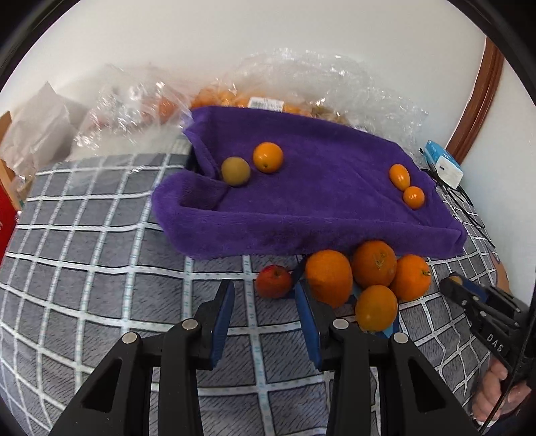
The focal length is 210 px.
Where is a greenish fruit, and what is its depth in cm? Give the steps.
Position in the image: (235, 171)
Endpoints: (220, 171), (251, 171)
Apparent size = 251 - 220 = 31 px
Physical size: about 2.7 cm
Depth = focal length * physical size / apparent size = 210 * 2.7 / 31 = 18.3 cm
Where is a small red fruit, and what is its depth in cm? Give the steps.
Position in the image: (274, 281)
Endpoints: (255, 281), (292, 281)
Apparent size = 292 - 255 = 37 px
Physical size: about 2.4 cm
Depth = focal length * physical size / apparent size = 210 * 2.4 / 37 = 13.6 cm
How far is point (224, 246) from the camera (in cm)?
13.7
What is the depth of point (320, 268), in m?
0.121
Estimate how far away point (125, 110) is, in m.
0.192
